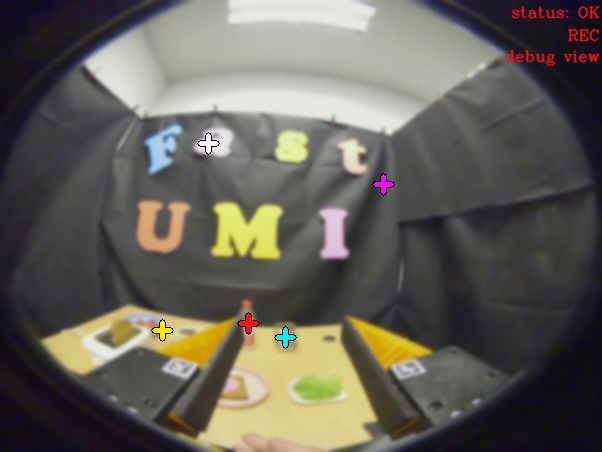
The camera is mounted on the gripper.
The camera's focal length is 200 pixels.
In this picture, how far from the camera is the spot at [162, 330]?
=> The camera depth at the spot at [162, 330] is 51.5 centimetres.
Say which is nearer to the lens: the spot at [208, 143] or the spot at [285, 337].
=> From the camera's viewpoint, the closer of the spot at [208, 143] and the spot at [285, 337] is the spot at [285, 337].
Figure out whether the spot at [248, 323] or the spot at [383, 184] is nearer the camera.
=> The nearer to the camera, of the spot at [383, 184] and the spot at [248, 323], is the spot at [248, 323].
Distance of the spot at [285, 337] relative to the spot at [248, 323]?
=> Measured in 3D, the distance from the spot at [248, 323] to the spot at [285, 337] is 15.0 centimetres.
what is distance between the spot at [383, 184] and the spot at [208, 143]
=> The distance of the spot at [383, 184] from the spot at [208, 143] is about 107.3 centimetres.
